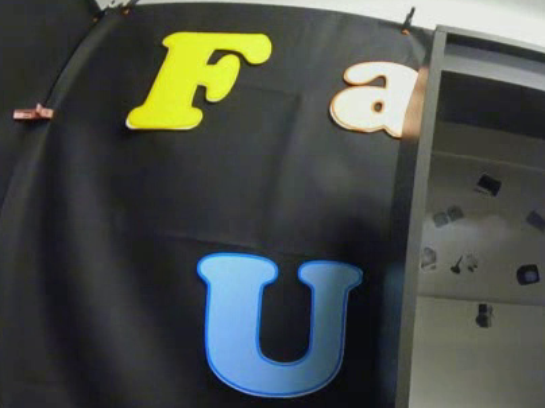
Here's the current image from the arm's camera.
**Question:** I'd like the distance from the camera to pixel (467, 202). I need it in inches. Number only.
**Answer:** 29.6

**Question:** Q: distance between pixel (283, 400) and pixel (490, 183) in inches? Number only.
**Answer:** 25.5

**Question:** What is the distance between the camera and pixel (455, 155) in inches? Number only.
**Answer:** 30.9

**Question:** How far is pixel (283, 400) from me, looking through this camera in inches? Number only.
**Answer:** 31.5

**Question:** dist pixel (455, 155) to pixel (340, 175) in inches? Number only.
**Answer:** 9.9

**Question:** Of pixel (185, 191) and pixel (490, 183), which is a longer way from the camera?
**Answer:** pixel (185, 191)

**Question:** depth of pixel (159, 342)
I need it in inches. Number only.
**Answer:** 33.2

